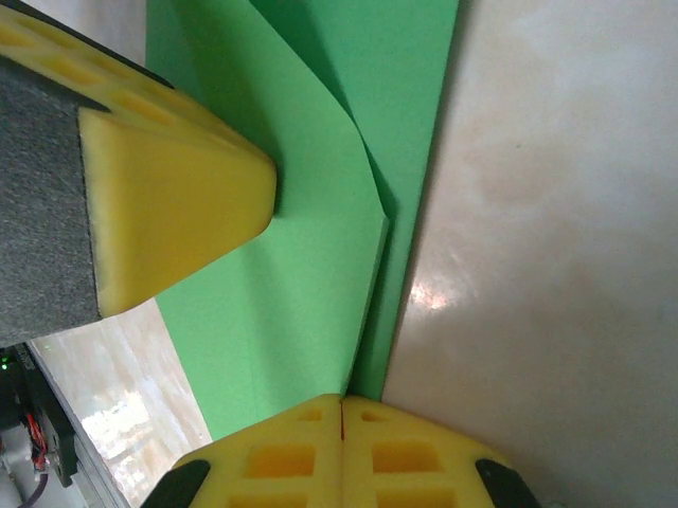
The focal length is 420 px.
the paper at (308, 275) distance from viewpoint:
87 mm
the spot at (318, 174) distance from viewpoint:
79 mm
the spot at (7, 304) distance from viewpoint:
63 mm
